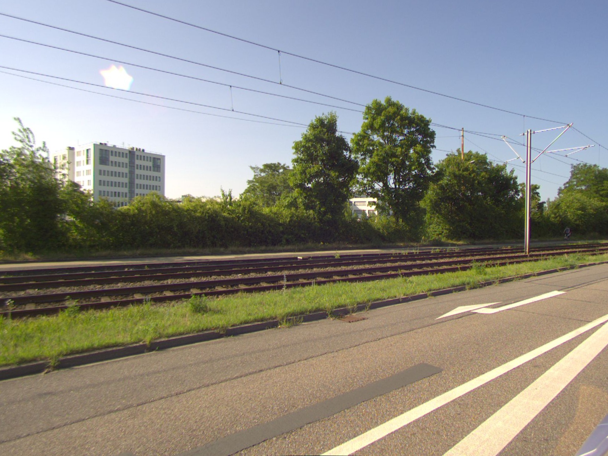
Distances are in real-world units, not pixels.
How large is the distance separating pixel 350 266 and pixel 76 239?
1335cm

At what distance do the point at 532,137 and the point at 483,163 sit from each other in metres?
16.0

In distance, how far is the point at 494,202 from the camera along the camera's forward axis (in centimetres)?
4005

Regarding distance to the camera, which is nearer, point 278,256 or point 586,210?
point 278,256

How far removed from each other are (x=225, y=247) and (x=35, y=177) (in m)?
9.68

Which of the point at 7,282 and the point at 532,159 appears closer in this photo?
the point at 7,282

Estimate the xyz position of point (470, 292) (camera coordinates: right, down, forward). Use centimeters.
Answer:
(401, 148, 893)

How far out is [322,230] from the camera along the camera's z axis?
26735mm

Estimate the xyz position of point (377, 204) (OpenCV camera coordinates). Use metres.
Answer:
(6.62, -2.05, 33.83)

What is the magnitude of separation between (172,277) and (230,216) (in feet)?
36.4

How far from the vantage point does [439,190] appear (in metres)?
36.9

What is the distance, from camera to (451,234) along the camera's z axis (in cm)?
3542

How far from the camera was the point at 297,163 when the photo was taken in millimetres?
27607

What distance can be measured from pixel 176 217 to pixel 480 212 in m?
29.8

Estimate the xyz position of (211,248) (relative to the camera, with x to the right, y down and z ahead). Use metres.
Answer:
(-5.16, 1.12, 21.34)

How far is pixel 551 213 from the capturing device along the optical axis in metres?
47.1

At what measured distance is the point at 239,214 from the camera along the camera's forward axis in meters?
23.4

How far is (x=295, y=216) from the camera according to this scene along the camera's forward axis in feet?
82.4

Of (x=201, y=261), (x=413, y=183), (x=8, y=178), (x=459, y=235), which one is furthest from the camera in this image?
(x=459, y=235)

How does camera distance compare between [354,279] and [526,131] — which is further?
[526,131]

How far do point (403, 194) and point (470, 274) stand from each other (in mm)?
20241

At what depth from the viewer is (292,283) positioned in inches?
432

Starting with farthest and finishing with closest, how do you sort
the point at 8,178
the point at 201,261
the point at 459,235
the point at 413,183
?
the point at 459,235, the point at 413,183, the point at 8,178, the point at 201,261
